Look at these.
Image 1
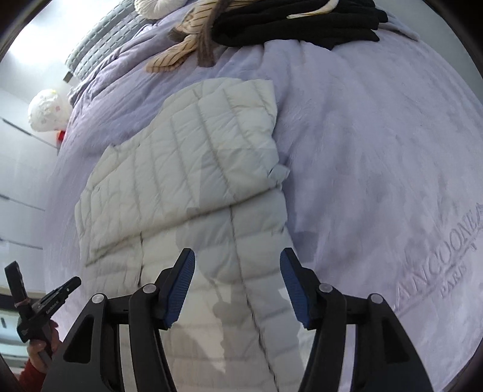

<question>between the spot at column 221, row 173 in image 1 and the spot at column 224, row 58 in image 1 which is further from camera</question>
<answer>spot at column 224, row 58 in image 1</answer>
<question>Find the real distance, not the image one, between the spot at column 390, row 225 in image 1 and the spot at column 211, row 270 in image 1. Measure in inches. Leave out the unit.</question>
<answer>7.4</answer>
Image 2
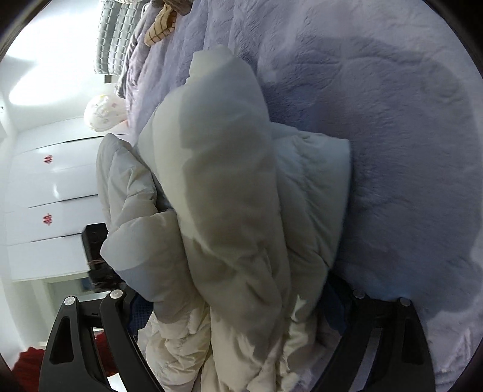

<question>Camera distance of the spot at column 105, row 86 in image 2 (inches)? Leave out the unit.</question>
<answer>53.9</answer>
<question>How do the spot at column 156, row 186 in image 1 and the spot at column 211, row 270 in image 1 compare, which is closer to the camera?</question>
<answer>spot at column 211, row 270 in image 1</answer>
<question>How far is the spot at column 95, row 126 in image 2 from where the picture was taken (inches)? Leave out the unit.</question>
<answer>58.4</answer>
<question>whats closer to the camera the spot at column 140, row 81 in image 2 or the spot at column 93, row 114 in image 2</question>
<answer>spot at column 140, row 81 in image 2</answer>
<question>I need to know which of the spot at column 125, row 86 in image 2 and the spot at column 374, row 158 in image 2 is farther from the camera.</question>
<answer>spot at column 125, row 86 in image 2</answer>
